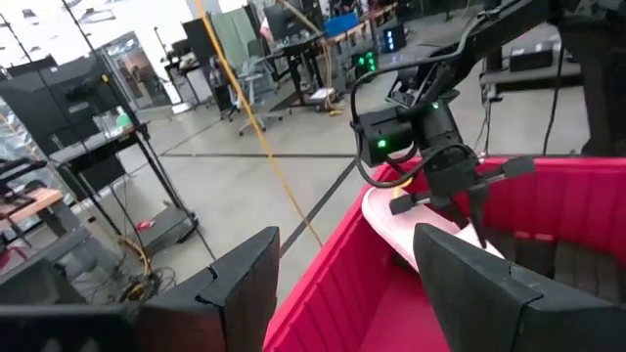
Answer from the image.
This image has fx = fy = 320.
### quick check: the pink-white slide at 394,226 left or right of the tool tip
right

### Left/right offset of the bin at 355,308 with respect to the end effector?
53 mm right

### Question for the scene: gripper goes 210 mm ahead in its facing direction — is the pink-white slide at 394,226 still beyond it? True or false?
true

### Would the gripper still be short of the bin at 355,308 after advancing 150 mm in the direction it points? True or false?
true

